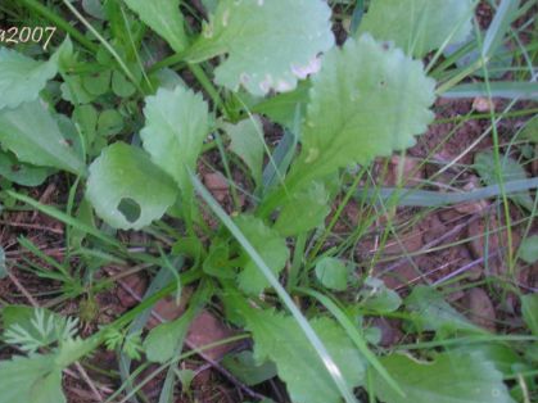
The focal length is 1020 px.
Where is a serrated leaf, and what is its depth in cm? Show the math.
Position in the image: (365, 105)
Edges: (298, 170), (415, 60)
Size in the image = √((415 - 298)² + (170 - 60)²) = 161 px
Physical size ≈ 5.2 cm
Distance from the camera = focal length · physical size / size in the image = 1020 · 5.2 / 161 = 32.9 cm
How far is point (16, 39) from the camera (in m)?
0.38
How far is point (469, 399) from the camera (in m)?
0.33
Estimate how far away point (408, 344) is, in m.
0.36
